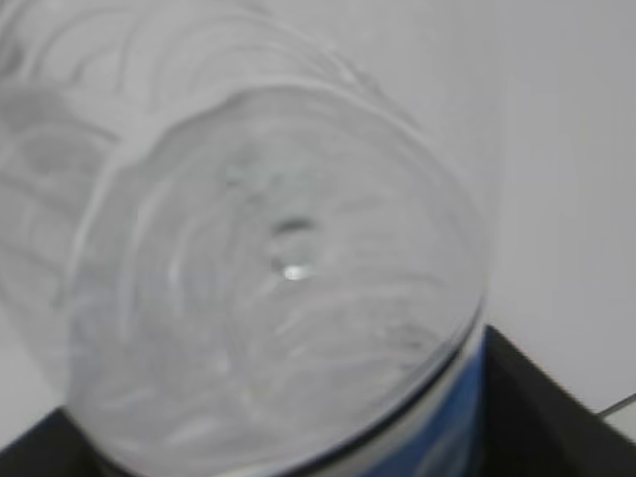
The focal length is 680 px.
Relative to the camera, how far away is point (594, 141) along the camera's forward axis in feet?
1.095

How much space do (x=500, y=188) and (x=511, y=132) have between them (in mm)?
31

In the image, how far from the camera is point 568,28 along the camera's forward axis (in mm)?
331

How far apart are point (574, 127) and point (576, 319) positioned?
0.100 m

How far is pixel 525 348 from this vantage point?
0.384m

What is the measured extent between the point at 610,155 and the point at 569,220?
0.129 ft

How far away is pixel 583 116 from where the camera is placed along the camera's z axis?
334 millimetres

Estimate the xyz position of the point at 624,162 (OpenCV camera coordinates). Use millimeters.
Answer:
(146, -37, 327)

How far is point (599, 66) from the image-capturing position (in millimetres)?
325

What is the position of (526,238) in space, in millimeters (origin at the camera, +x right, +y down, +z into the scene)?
(113, 0, 369)

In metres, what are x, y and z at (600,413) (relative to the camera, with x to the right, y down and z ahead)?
(0.148, 0.092, 0.363)

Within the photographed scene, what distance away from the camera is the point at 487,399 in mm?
97

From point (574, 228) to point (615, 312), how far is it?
0.152 feet

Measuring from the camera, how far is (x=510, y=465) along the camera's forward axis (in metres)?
0.089

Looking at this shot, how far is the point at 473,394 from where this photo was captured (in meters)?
0.104

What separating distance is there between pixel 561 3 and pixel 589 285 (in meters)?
0.142

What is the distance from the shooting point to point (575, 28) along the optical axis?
329 mm

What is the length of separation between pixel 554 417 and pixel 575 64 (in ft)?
0.929
